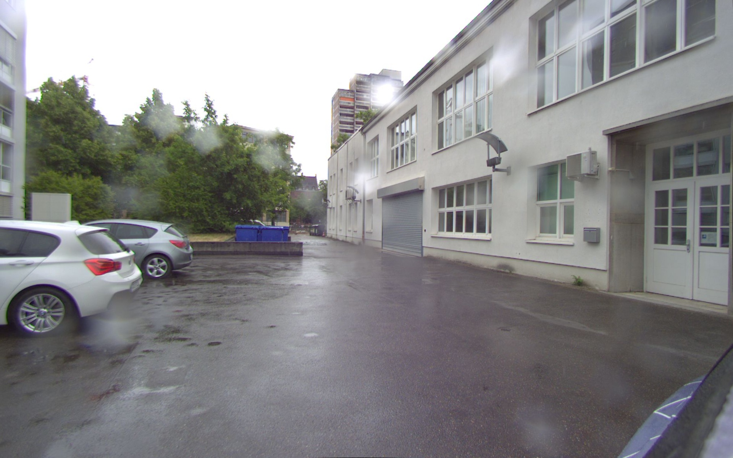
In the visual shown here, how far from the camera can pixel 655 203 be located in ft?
27.5

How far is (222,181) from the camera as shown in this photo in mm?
25359

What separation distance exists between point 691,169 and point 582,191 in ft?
8.87

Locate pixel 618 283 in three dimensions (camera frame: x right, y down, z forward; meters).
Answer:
(5.72, 1.27, 8.44)

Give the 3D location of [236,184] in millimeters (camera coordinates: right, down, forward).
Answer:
(-7703, -2402, 23393)

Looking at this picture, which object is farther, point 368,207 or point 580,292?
point 368,207

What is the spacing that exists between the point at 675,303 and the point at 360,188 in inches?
926

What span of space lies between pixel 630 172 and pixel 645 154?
548mm

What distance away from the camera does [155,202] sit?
21891mm

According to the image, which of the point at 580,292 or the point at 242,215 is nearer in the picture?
the point at 580,292

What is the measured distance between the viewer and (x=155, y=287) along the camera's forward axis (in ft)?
31.6

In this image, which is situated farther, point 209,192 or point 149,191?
point 209,192

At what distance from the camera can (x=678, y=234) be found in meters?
9.13

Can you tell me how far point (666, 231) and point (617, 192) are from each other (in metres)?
1.88

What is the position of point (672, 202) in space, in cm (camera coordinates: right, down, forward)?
(657, -45, 801)

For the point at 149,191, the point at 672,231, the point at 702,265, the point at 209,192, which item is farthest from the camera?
the point at 209,192

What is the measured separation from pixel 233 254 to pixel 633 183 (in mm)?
13454

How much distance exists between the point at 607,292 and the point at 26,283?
1007 centimetres

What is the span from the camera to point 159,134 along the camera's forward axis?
119ft

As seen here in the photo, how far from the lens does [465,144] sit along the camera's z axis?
14.6m

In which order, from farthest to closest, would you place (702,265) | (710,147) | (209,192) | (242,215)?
(242,215) → (209,192) → (710,147) → (702,265)

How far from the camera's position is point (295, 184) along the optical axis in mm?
56320

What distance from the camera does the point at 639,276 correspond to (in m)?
8.47
